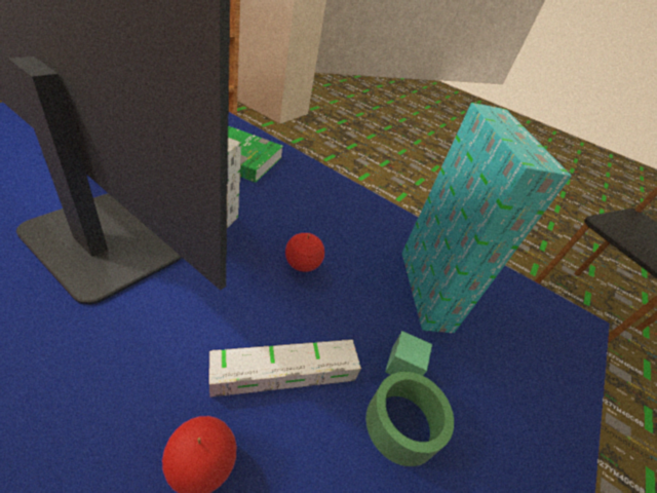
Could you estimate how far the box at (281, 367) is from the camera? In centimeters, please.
Around 46.4 cm.
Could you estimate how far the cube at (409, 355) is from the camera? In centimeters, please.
Around 50.1 cm.
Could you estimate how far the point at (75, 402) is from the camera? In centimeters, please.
Around 41.9 cm.
